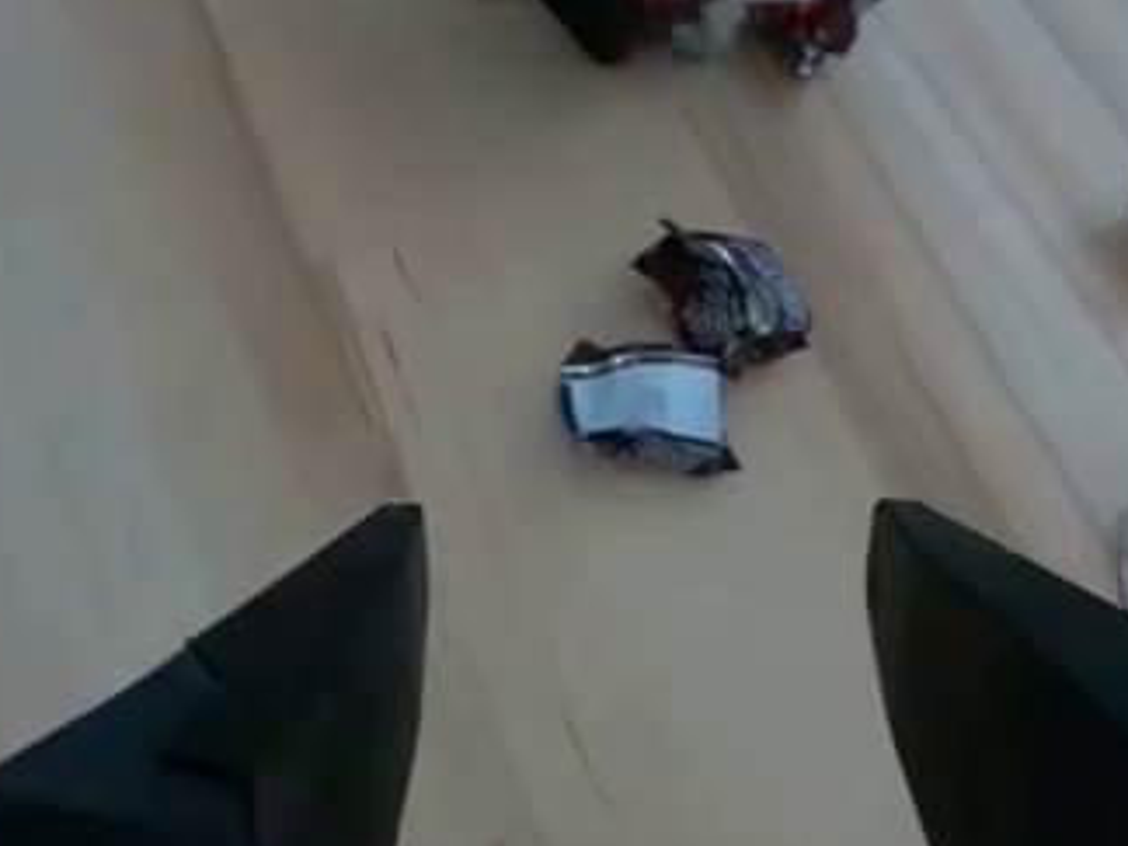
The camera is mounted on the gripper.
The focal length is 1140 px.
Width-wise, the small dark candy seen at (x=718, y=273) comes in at 2.7 cm.
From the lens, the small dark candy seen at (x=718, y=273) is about 26.2 cm away.
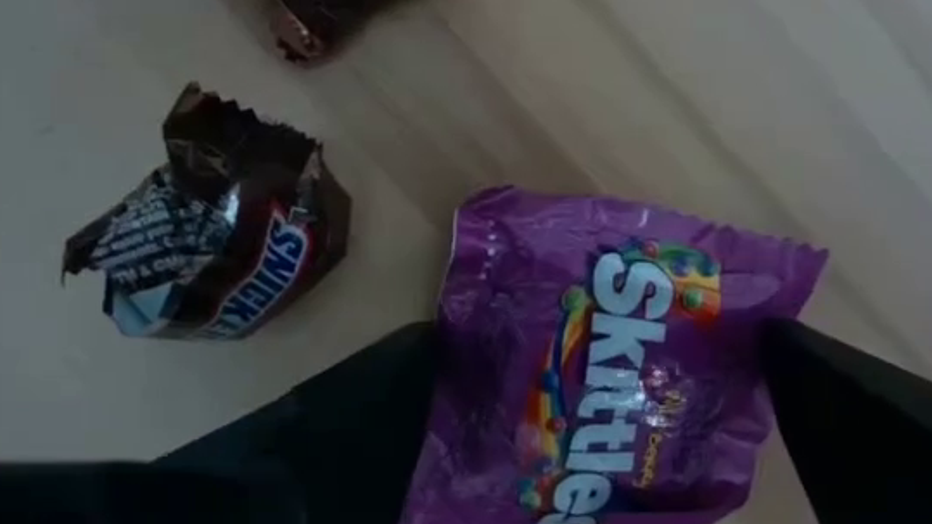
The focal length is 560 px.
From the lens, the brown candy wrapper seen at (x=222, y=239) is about 7.6 cm away.
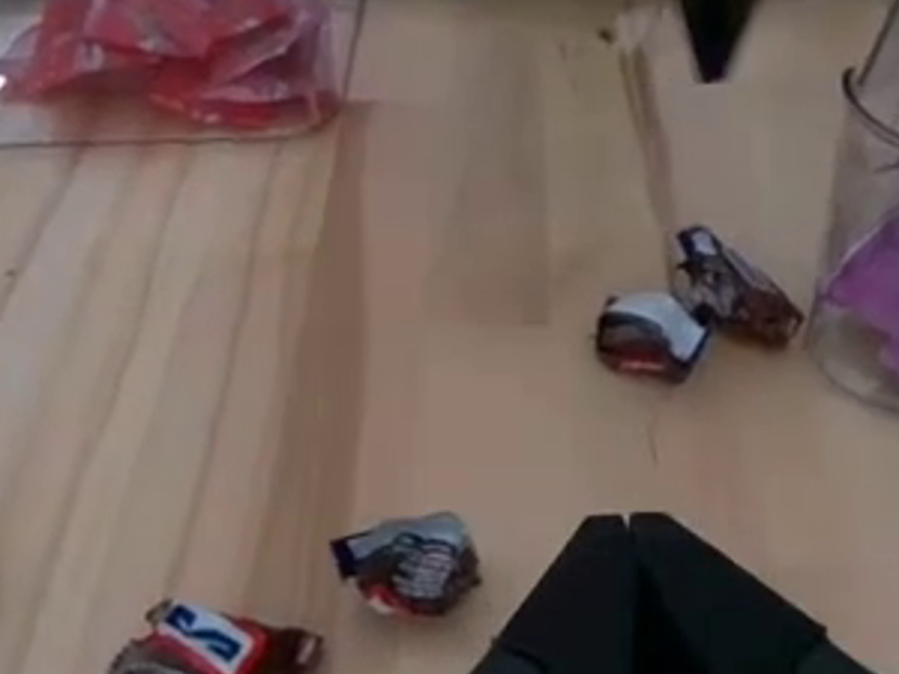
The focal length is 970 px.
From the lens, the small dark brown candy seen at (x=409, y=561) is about 26.6 cm away.
